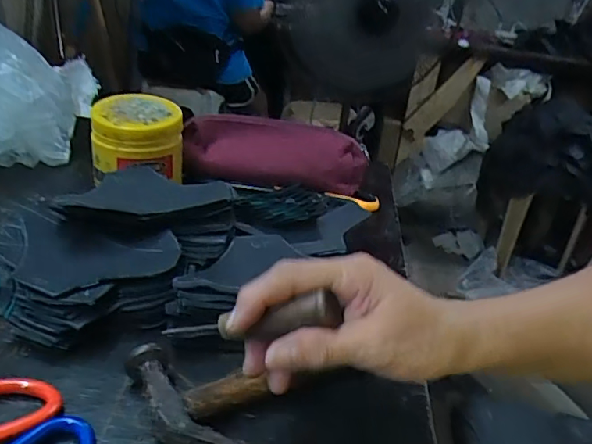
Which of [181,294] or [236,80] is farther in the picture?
[236,80]

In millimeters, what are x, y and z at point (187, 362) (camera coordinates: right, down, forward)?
(-78, 101, 373)

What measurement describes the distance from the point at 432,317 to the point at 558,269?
69.03 inches

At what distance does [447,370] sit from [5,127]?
520 mm

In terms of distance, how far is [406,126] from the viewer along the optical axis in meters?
1.885

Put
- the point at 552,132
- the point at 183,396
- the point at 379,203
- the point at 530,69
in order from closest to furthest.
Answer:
the point at 183,396, the point at 379,203, the point at 552,132, the point at 530,69

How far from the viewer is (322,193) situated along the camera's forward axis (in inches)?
24.41

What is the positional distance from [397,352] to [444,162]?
1750 millimetres

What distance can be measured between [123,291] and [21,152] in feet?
1.194

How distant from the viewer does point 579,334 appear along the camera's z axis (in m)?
0.307

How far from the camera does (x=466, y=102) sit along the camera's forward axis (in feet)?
5.914

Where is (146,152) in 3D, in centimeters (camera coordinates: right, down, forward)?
(-16.0, -7.4, 55.3)

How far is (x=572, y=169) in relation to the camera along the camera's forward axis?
5.091 ft

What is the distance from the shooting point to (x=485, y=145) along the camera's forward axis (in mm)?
1863

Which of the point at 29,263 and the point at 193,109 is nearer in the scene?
the point at 29,263

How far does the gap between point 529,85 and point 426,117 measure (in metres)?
0.347

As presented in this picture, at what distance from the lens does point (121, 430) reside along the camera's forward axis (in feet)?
1.050

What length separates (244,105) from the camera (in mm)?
2052

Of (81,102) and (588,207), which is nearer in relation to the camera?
(81,102)

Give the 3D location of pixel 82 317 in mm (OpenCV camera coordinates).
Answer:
(-153, 68, 370)

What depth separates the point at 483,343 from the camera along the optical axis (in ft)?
0.957

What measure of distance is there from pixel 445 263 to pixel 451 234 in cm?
12.6

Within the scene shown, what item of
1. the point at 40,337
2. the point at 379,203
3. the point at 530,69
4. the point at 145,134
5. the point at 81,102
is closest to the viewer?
the point at 40,337
